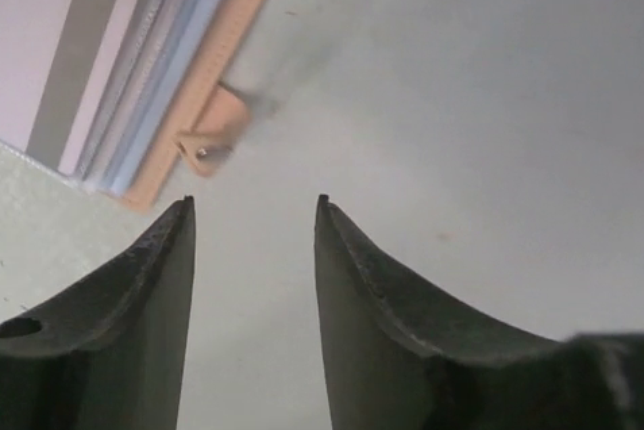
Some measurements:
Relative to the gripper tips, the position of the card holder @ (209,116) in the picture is higher.
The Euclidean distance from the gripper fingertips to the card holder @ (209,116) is 6.0 centimeters.
